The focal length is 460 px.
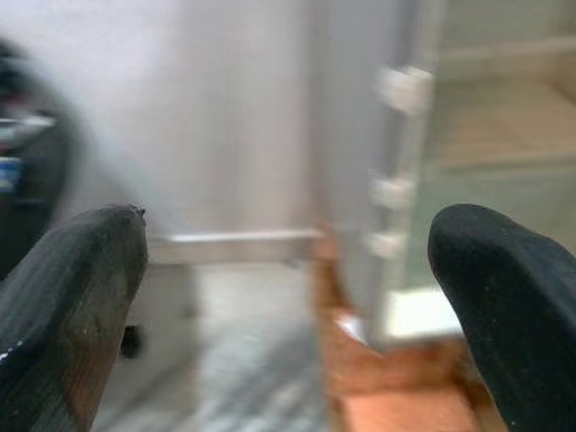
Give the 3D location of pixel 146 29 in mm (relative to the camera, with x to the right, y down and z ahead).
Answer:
(-260, -343, 823)

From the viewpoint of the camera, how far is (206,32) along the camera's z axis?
0.836m

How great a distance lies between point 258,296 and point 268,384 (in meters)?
0.217

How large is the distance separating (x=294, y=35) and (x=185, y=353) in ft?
2.217

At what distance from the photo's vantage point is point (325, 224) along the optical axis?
0.973 meters

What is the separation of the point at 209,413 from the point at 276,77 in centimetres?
65.5

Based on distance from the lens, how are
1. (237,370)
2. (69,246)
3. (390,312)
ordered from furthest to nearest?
1. (237,370)
2. (390,312)
3. (69,246)

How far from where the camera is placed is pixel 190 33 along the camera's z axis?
2.736ft

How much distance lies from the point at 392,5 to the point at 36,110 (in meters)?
0.682

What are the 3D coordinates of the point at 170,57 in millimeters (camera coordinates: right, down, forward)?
(-224, -301, 855)

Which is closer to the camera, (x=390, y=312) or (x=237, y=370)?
(x=390, y=312)

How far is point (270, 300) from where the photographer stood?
1062mm

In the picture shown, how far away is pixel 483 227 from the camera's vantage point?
87 millimetres

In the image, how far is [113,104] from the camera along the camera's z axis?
0.898m

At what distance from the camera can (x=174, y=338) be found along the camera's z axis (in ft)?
3.250

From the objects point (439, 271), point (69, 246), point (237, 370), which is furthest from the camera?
point (237, 370)

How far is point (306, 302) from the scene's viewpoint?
1058mm

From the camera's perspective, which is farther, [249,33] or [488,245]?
[249,33]

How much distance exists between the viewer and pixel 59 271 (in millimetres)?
66

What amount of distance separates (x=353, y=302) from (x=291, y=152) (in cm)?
36.8

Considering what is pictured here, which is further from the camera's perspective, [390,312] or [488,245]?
[390,312]

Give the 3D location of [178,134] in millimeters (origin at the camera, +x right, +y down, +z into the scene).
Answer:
(-229, -170, 945)

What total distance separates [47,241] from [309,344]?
942 millimetres
